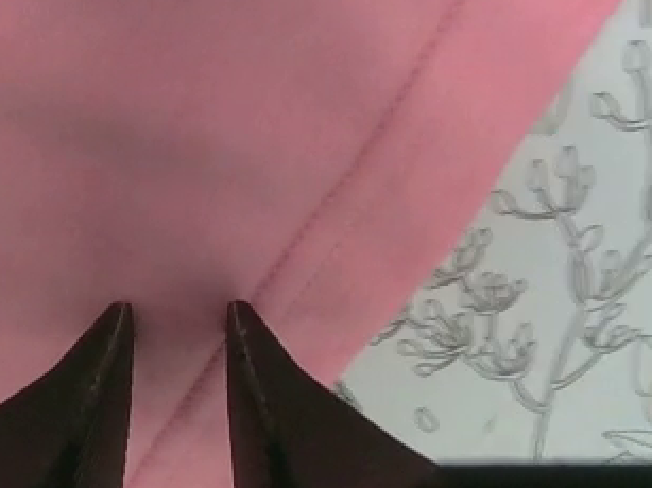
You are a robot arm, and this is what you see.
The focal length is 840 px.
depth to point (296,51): 13.3 cm
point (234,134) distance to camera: 13.7 cm
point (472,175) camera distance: 15.1 cm
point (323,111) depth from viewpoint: 13.9 cm
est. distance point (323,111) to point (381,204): 2.1 cm
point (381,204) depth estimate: 15.0 cm
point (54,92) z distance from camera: 12.7 cm
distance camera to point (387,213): 15.1 cm
